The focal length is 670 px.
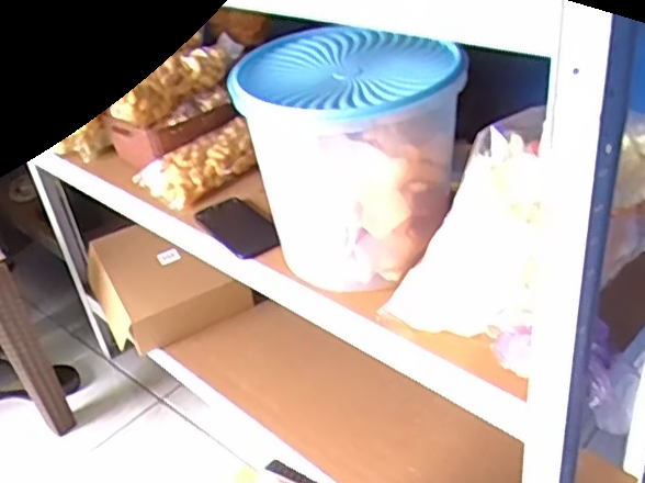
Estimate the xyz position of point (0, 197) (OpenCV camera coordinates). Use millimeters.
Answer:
(-834, -115, 1737)

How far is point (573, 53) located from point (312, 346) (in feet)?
2.827

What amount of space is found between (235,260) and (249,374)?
44.1 centimetres

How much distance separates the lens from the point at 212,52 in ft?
3.736

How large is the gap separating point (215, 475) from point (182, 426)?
0.186 meters

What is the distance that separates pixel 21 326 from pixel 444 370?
35.57 inches

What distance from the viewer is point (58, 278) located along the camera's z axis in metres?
1.780

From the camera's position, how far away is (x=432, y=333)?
0.707 meters

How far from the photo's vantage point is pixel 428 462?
3.371ft

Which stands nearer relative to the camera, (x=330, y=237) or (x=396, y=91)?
(x=396, y=91)

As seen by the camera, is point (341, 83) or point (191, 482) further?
point (191, 482)

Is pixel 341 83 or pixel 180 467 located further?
pixel 180 467

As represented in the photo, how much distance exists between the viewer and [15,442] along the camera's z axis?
4.773 ft

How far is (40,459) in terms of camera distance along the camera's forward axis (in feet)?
4.650

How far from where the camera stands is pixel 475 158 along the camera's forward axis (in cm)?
55.8

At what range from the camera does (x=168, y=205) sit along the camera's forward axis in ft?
3.389

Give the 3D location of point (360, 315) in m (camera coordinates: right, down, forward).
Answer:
(0.044, 0.086, 0.774)

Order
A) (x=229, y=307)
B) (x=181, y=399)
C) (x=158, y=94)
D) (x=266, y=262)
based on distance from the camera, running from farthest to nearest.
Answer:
(x=181, y=399)
(x=229, y=307)
(x=158, y=94)
(x=266, y=262)

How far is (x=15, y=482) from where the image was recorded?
4.484 feet

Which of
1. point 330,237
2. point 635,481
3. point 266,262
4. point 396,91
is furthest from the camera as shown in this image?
point 635,481

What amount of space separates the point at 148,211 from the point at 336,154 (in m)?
0.453

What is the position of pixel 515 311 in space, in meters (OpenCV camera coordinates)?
(0.176, 0.064, 0.611)

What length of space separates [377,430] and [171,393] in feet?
1.932
